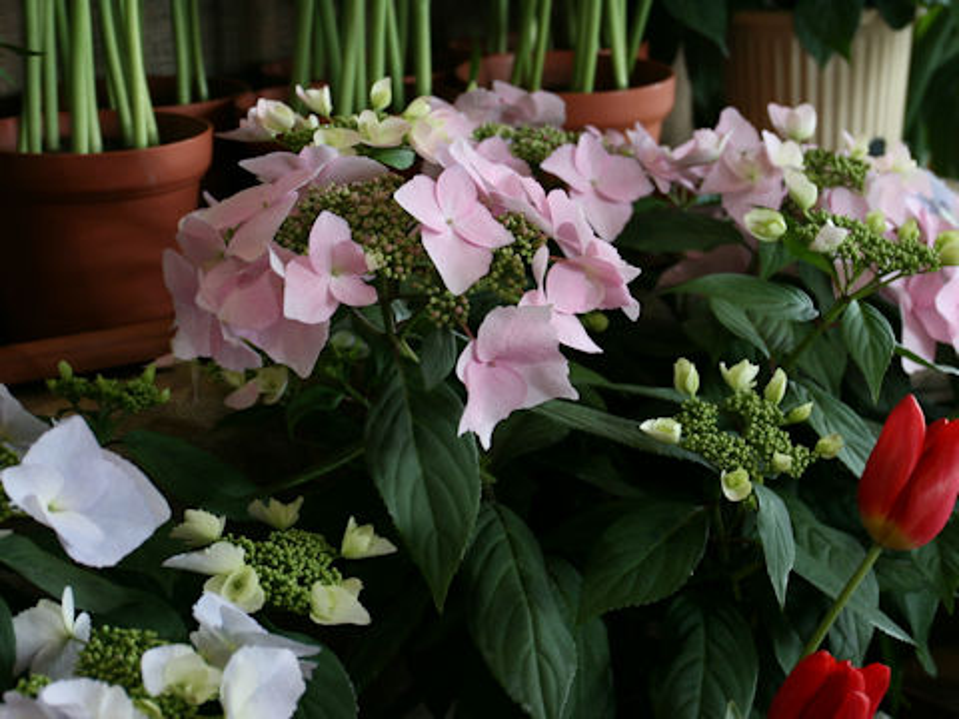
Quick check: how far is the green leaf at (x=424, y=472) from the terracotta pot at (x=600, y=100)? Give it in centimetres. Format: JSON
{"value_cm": 44.2}

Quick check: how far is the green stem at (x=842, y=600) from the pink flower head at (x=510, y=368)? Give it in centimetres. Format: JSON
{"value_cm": 17.9}

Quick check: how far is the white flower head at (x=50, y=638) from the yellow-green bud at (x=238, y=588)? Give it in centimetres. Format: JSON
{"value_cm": 8.2}

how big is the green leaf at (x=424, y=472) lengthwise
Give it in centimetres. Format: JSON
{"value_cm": 10.3}

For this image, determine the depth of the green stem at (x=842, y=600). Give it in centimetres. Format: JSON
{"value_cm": 82.3}

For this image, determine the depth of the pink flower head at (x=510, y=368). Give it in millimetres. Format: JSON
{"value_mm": 796}

